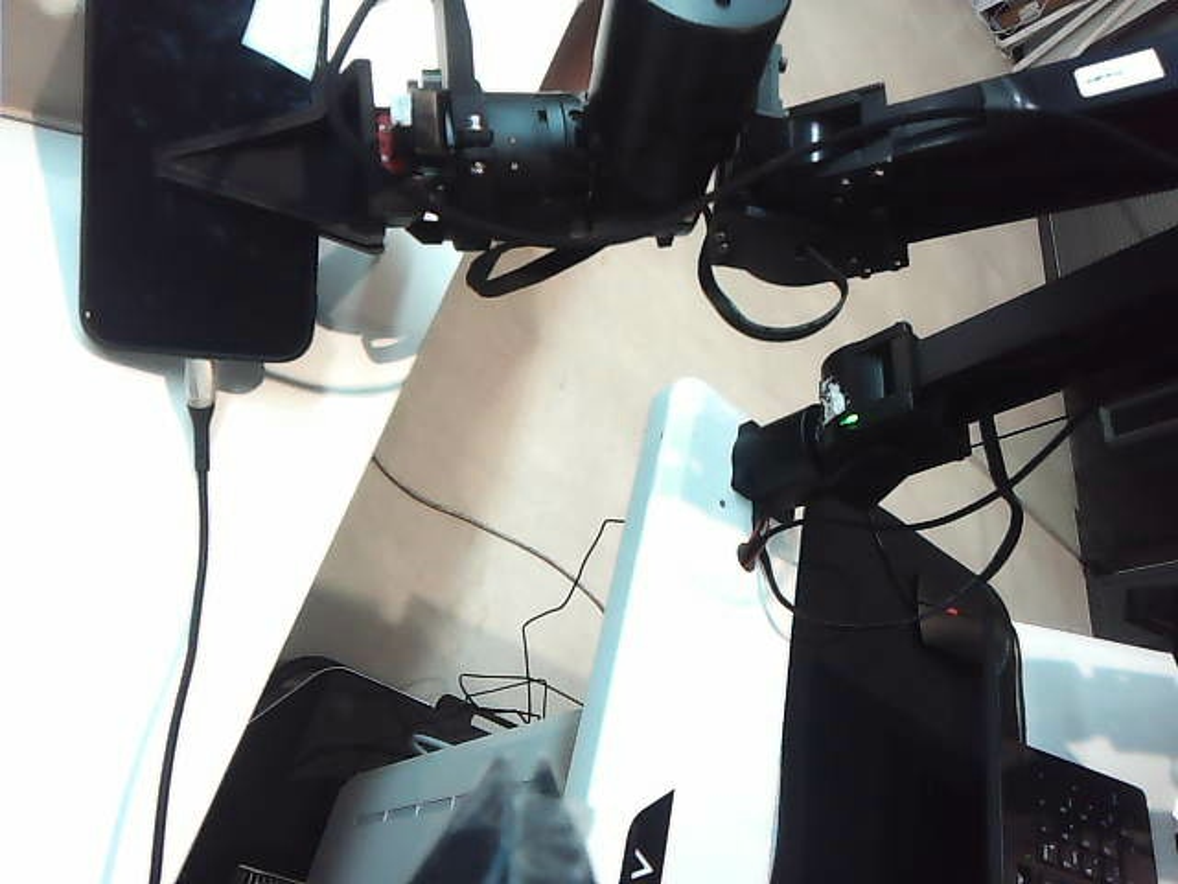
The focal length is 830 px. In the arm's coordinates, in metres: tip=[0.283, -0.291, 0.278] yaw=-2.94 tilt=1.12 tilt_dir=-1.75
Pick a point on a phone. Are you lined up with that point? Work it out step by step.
Phone: at (199, 277)
Spot straight below the gripper: (93, 834)
Error right in the picture: about -0.022 m, after correcting for the viewing angle (in raw pixels, the point is right of the landing spot)
Error up in the picture: about 0.192 m
Picture right, in the arm's axes = (cos(yaw), sin(yaw)) = (cos(-2.94), sin(-2.94)) = (-0.980, -0.200)
Picture up, in the arm's axes = (-sin(yaw), cos(yaw)) = (0.200, -0.980)
Move = error right * picture right + error up * picture up = -0.022 * (-0.980, -0.200) + 0.192 * (0.200, -0.980) = (0.060, -0.184) m
Target = tip + move = (0.283, -0.291) + (0.060, -0.184) = (0.343, -0.475) m
Length of the move = sqrt(0.060^2 + (-0.184)^2) = 0.194 m
Lined up (within 0.02 m)? 0.194 >= 0.02, so no
